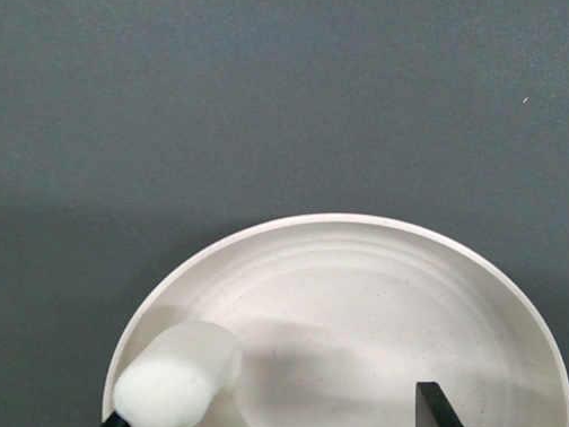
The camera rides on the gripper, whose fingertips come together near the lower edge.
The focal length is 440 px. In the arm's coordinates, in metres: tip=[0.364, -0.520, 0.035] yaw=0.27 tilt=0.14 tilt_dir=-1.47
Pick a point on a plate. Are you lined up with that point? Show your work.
Plate: pixel (350, 308)
Spot straight below the gripper: (296, 362)
Error right in the picture ≈ 0.026 m
Error up in the picture ≈ 0.025 m
Picture right, in the arm's axes = (cos(yaw), sin(yaw)) = (cos(0.27), sin(0.27)) = (0.964, 0.267)
Picture up, in the arm's axes = (-sin(yaw), cos(yaw)) = (-0.267, 0.964)
Move = error right * picture right + error up * picture up = 0.026 * (0.964, 0.267) + 0.025 * (-0.267, 0.964) = (0.018, 0.031) m
Goal = tip + move = (0.364, -0.520) + (0.018, 0.031) = (0.382, -0.489) m
Distance to move = sqrt(0.018^2 + 0.031^2) = 0.036 m
Lined up (within 0.02 m)? 0.036 >= 0.02, so no
